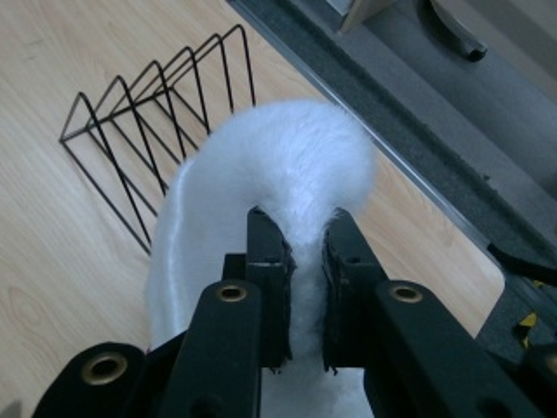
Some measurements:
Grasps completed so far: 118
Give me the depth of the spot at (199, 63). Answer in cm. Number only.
52.8
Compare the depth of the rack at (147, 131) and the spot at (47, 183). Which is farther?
rack at (147, 131)
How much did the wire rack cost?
Can't tell from the photo.
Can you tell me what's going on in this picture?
A black gripper is pinching a fluffy white piece of material above a light wooden table, with a black wire rack standing beside it.
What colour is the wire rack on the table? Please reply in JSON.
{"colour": "black"}
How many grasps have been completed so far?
118 grasps
